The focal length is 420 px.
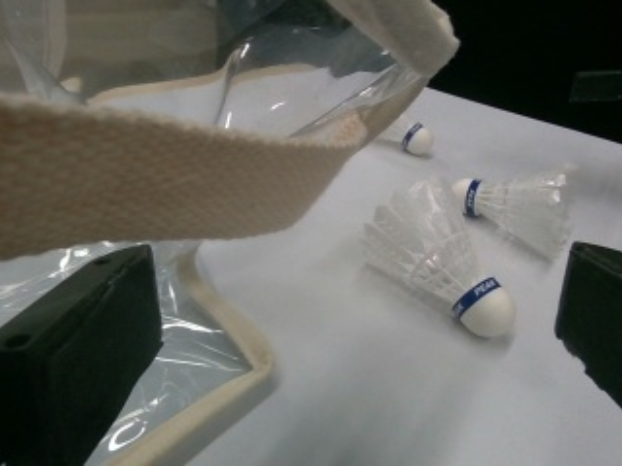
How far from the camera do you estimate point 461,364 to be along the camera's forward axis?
19.2cm

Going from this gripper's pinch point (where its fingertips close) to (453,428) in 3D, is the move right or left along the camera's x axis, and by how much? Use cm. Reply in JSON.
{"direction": "right", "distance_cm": 4.5}

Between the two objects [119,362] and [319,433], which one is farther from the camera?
[319,433]

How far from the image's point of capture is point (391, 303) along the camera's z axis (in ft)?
0.72

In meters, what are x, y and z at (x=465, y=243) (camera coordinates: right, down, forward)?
(0.077, 0.005, 0.209)

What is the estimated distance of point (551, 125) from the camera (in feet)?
1.75

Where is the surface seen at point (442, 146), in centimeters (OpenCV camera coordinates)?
(13.1, -8.6, 41.9)

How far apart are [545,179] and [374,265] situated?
0.12 metres

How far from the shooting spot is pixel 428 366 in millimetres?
189

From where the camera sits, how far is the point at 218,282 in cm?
21.8

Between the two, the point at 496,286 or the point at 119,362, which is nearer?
the point at 119,362

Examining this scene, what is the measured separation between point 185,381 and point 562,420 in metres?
0.15

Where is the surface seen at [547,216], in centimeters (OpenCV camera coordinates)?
(14.3, -1.0, 25.2)

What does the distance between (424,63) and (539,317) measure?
0.18 m

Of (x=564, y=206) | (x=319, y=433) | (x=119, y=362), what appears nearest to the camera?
(x=119, y=362)

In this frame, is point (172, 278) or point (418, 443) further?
point (172, 278)

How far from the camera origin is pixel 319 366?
18.2 centimetres

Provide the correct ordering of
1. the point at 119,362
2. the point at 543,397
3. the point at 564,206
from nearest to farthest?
the point at 119,362, the point at 543,397, the point at 564,206

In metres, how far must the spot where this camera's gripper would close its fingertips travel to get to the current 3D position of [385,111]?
0.05

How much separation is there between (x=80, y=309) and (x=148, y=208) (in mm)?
19

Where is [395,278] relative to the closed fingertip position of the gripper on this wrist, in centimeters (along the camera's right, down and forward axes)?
(3.6, 1.8, 12.1)

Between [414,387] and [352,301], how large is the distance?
2.15 inches

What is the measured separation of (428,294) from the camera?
0.757 ft

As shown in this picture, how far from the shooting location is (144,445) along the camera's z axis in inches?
5.30

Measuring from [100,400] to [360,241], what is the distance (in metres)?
0.21

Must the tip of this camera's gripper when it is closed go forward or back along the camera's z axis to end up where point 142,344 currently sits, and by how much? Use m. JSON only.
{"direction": "back", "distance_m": 0.033}

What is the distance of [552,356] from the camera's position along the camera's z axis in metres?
0.20
